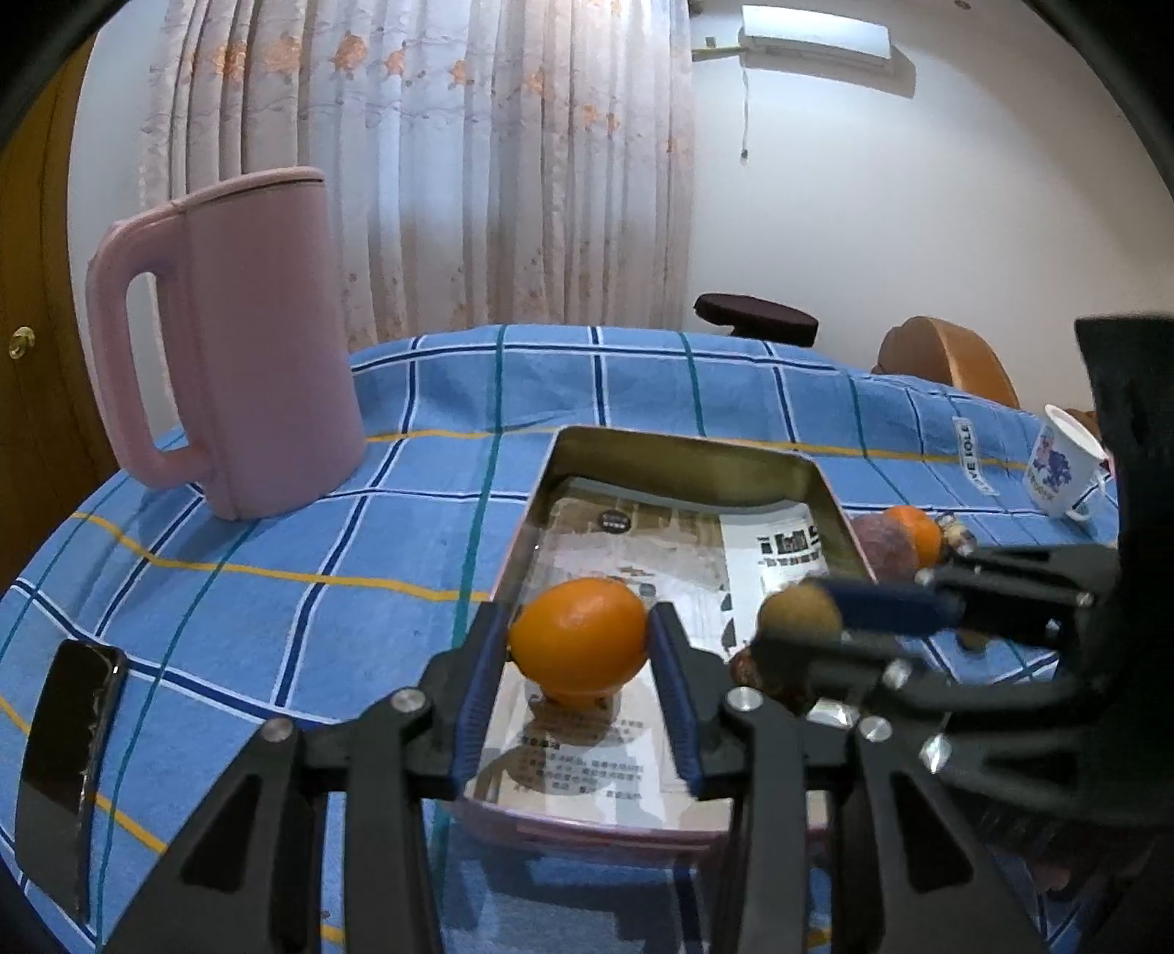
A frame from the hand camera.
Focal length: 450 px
- For my lab report, what is the width of the orange at (577, 641) (centimetres)? A rough figure will do. Reply in plain English.
- The orange at (577, 641) has a width of 4 cm.
- Not the pixel distance, the real one: how far is the pink jug at (242, 263) from the orange at (577, 641) (centimetres)? A rough figure will do. Reply in plain English.
- Going straight from the pink jug at (242, 263) to the orange at (577, 641) covers 26 cm.
- Which one is closer to the lens, the pink jug or the orange at (577, 641), in this image? Reply in plain English.
- From the camera's viewpoint, the closer of the pink jug and the orange at (577, 641) is the orange.
